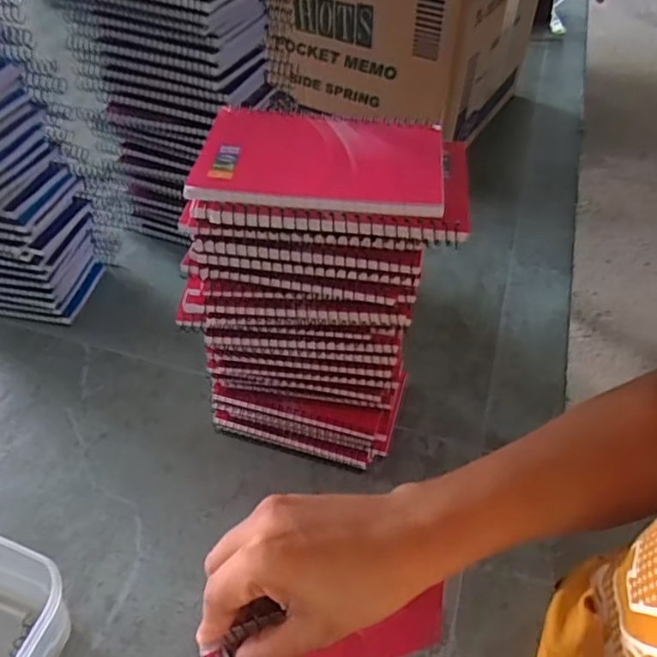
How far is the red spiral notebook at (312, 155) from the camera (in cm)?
31.4
